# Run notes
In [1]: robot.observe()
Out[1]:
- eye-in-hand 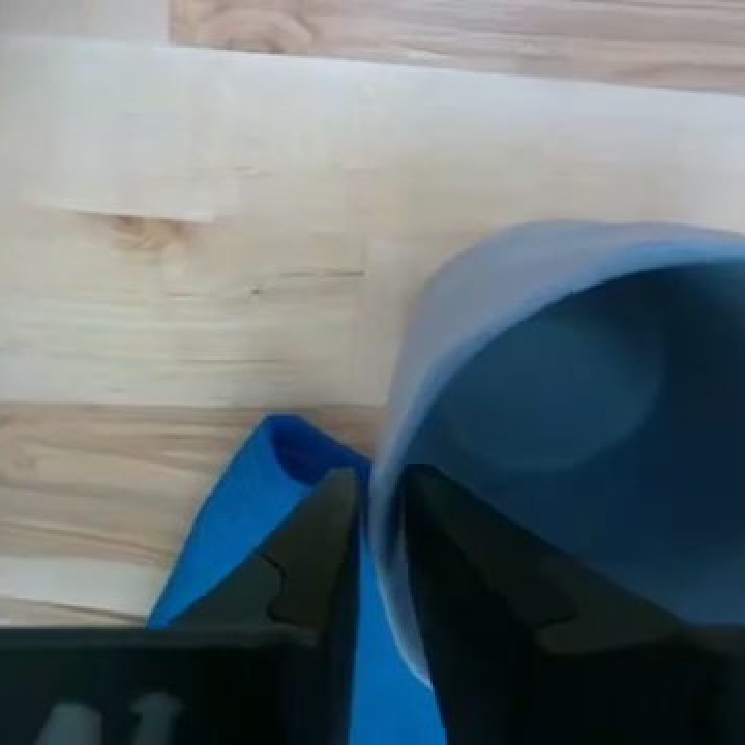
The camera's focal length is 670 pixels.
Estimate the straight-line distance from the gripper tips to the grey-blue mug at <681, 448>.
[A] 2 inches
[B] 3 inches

B

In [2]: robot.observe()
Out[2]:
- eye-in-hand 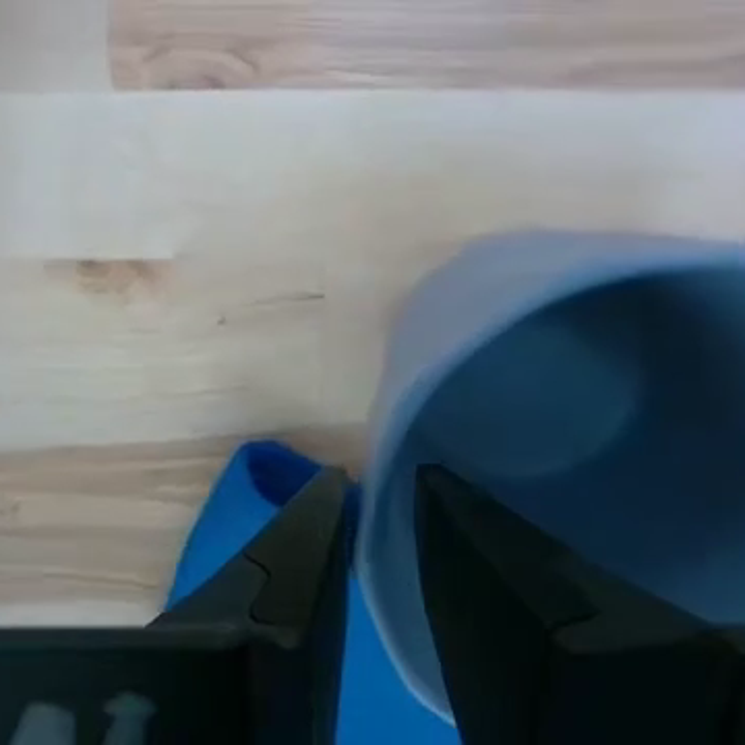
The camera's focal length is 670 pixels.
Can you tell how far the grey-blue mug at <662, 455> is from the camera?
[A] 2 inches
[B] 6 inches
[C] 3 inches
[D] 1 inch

B

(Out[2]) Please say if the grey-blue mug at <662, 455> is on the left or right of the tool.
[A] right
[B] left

A

